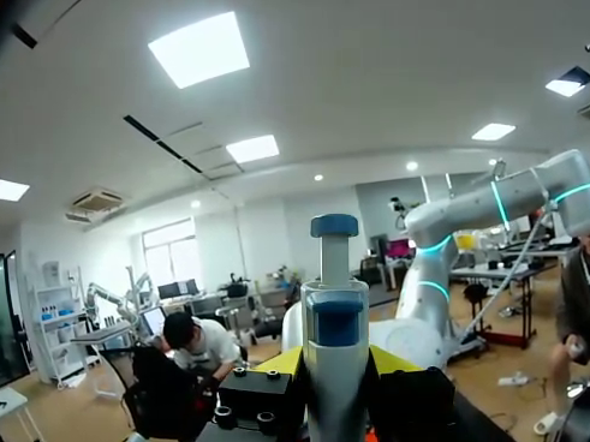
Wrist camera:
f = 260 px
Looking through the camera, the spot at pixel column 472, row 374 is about 1.369 meters away.
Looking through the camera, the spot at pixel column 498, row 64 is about 1.497 meters away.
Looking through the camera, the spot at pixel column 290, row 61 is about 1.729 meters away.
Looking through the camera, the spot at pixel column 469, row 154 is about 3.977 meters away.
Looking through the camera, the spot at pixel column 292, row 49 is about 1.591 meters away.
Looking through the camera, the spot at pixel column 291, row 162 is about 3.862 meters away.
